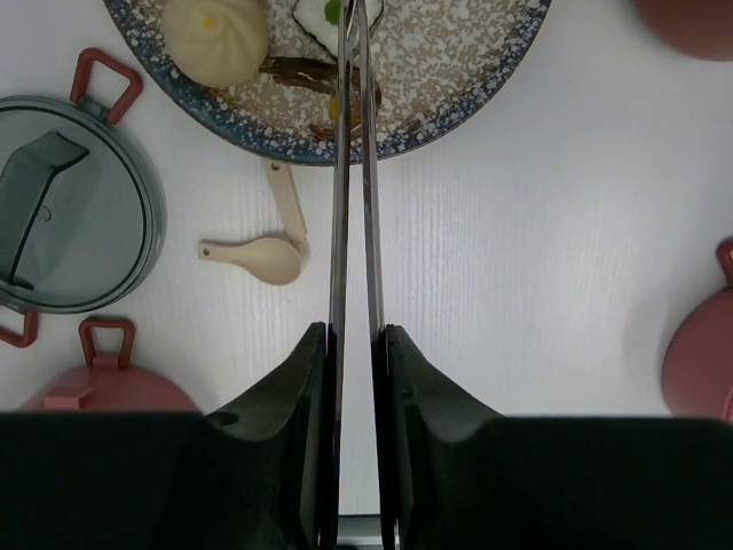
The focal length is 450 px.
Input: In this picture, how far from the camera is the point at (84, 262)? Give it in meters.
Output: Roughly 0.308 m
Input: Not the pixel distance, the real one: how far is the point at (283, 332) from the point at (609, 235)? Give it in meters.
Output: Roughly 0.253 m
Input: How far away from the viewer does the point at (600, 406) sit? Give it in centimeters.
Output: Roughly 36.7 cm
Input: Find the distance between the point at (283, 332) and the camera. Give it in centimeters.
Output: Roughly 33.9 cm
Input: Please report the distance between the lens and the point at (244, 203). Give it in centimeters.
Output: Roughly 31.1 cm
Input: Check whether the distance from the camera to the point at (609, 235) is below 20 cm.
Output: Nope
